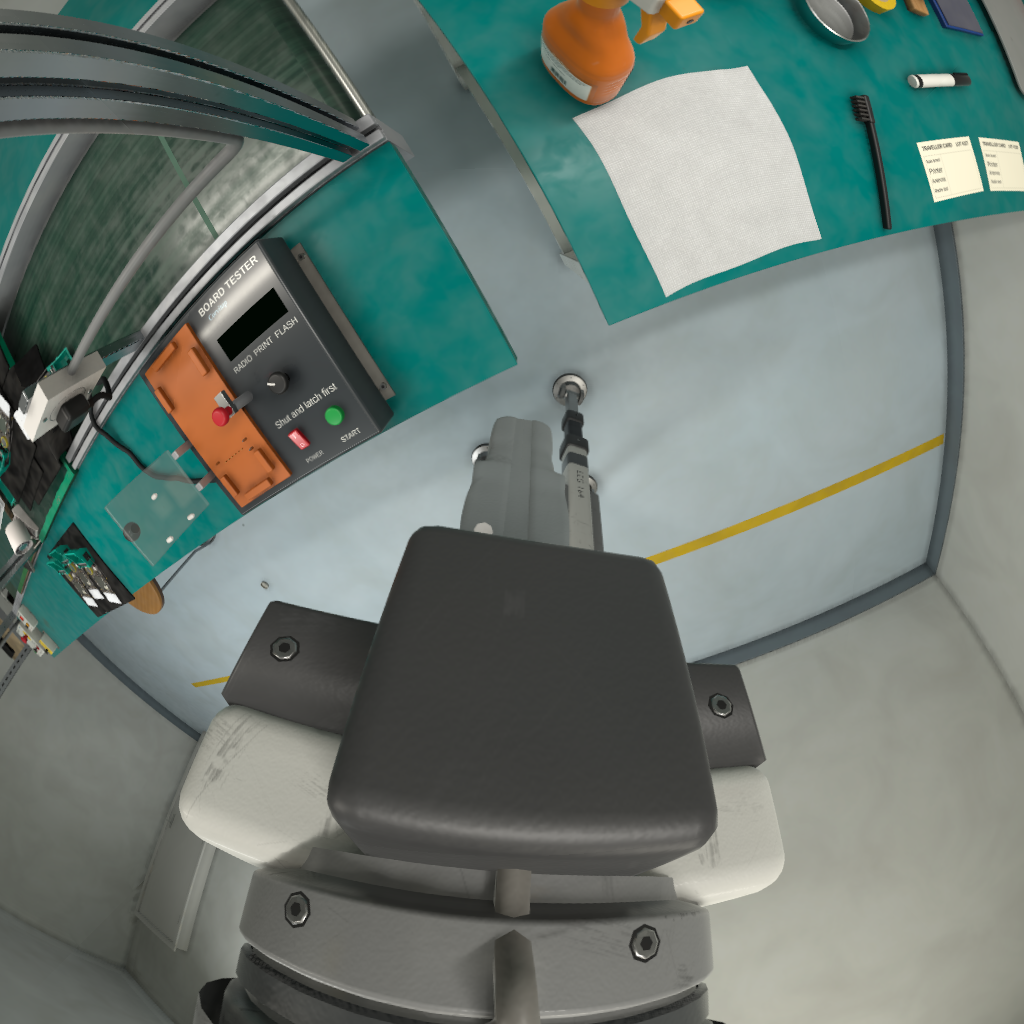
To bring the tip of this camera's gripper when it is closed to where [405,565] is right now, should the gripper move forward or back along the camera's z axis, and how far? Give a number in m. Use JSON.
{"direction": "back", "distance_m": 0.121}

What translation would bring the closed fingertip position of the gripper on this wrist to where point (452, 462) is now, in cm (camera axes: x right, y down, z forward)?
(-18.9, -12.7, 118.9)

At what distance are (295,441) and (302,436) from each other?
0.036 feet

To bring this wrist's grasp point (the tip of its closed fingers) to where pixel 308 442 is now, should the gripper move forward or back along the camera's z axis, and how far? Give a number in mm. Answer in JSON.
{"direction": "forward", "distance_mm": 265}

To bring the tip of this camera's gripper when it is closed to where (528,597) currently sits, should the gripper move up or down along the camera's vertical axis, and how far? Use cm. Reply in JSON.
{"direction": "down", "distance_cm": 3.7}

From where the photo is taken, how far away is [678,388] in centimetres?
117.1

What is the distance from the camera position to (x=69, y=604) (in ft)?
2.67

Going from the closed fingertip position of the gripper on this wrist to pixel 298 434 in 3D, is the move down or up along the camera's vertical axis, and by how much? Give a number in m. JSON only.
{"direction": "up", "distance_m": 0.054}

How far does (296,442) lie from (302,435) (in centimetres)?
1.1

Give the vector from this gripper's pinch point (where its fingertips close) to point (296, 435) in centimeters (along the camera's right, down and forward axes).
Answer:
(-23.1, -5.3, 25.5)

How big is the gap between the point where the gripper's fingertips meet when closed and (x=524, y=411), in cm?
111.1

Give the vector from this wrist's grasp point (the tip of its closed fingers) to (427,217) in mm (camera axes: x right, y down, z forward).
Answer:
(-83, -249, 177)

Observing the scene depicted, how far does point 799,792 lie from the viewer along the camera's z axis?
3.882 feet

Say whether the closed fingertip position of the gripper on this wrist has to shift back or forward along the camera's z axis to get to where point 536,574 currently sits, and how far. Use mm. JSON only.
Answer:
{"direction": "back", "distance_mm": 120}

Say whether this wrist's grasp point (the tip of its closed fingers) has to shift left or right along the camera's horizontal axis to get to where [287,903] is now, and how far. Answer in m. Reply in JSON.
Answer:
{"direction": "left", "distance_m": 0.025}

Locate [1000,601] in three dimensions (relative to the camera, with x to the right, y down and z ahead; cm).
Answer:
(194.3, 35.6, 92.4)

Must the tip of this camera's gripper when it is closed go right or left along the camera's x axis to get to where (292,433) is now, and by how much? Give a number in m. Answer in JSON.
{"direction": "left", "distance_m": 0.235}

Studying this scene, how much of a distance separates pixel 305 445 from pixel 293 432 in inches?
0.80

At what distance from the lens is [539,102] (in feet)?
0.89

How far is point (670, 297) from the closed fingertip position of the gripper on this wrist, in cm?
31.7
